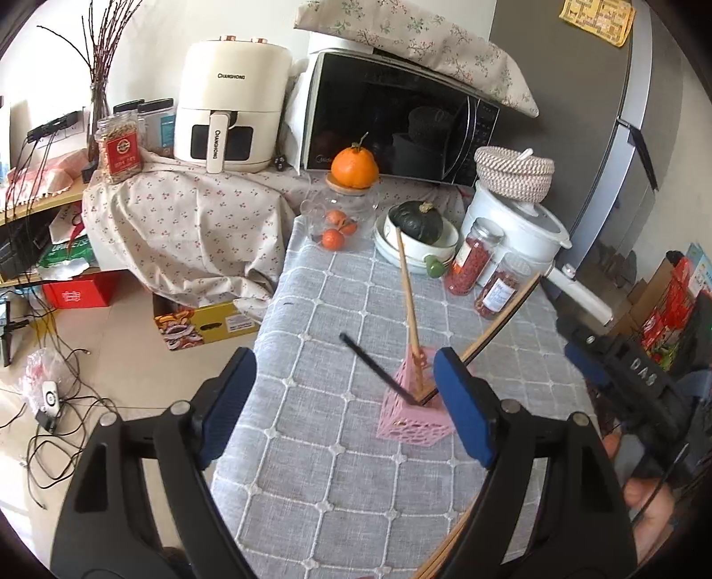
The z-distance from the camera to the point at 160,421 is 6.1 cm.
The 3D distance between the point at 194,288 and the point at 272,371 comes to 35.8 cm.
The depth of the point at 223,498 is 19.0 cm.
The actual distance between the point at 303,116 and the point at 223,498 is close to 58.6 cm.
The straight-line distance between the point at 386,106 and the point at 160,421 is 56.3 cm.
